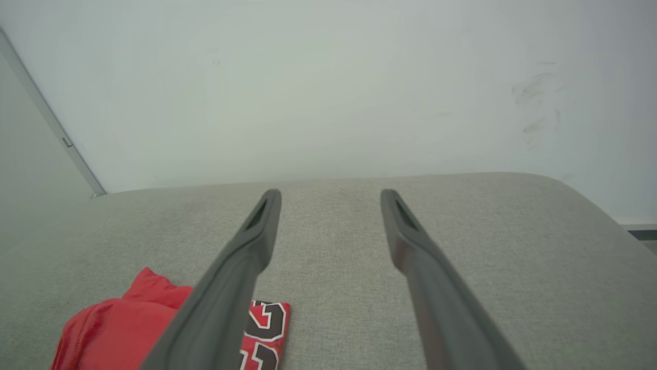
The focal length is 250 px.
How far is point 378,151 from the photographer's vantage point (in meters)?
0.680

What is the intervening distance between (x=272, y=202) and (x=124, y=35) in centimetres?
83.5

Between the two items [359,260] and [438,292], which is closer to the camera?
[438,292]

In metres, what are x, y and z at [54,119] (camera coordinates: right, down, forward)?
(-0.929, -0.213, 0.803)

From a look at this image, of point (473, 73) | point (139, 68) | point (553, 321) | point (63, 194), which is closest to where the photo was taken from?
point (553, 321)

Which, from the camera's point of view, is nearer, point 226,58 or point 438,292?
point 438,292

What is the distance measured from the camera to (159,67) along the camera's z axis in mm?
657

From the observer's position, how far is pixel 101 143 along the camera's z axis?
832 millimetres

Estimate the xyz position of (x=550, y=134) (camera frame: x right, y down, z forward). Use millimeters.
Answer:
(539, -115, 584)

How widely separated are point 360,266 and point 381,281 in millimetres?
31

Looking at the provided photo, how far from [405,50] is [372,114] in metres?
0.157

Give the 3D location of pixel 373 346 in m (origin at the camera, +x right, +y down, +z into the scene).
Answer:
(0.043, 0.153, 0.229)

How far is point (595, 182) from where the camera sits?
62.0 cm

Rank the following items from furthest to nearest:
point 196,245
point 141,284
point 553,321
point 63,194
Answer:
point 63,194, point 196,245, point 141,284, point 553,321

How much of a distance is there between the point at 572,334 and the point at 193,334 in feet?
1.041

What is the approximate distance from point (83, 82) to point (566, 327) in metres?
1.171

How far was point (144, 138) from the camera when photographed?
31.08 inches

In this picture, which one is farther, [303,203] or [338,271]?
[303,203]

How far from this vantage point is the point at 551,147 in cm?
59.9

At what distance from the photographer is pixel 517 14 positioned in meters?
0.485

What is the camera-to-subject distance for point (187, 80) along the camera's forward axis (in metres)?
0.664

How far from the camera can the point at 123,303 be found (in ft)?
0.840
